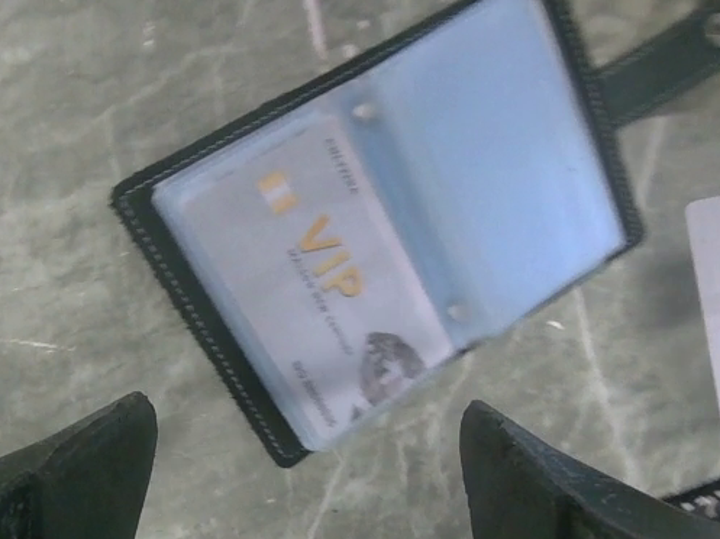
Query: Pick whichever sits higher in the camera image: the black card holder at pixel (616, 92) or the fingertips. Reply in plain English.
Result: In the camera image, the black card holder at pixel (616, 92) appears higher than the fingertips.
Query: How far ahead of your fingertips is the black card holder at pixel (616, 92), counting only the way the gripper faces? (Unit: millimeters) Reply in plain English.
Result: The black card holder at pixel (616, 92) is 119 mm ahead.
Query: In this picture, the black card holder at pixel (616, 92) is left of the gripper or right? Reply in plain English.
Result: right
